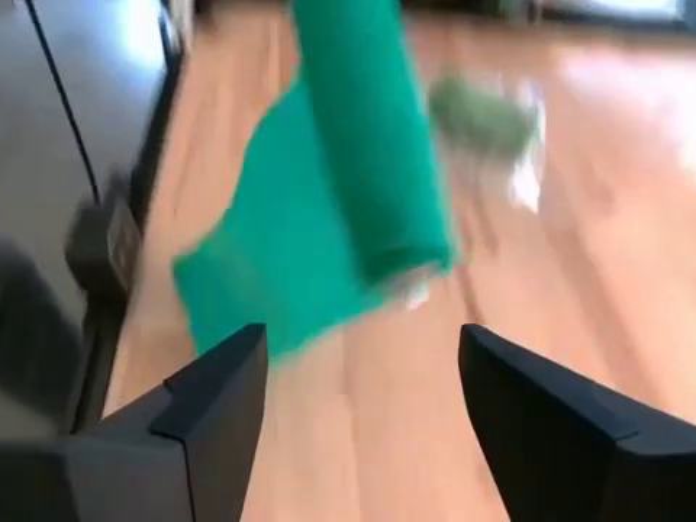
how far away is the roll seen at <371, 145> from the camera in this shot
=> Looks like 12.7 centimetres.
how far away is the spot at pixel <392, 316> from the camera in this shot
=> Looks like 32.4 centimetres.
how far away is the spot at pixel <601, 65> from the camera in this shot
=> Looks like 60.2 centimetres.
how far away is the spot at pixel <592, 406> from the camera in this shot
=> Looks like 6.8 centimetres.
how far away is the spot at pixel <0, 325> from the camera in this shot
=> Looks like 53.2 centimetres.
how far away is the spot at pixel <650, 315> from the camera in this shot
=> Looks like 35.9 centimetres.
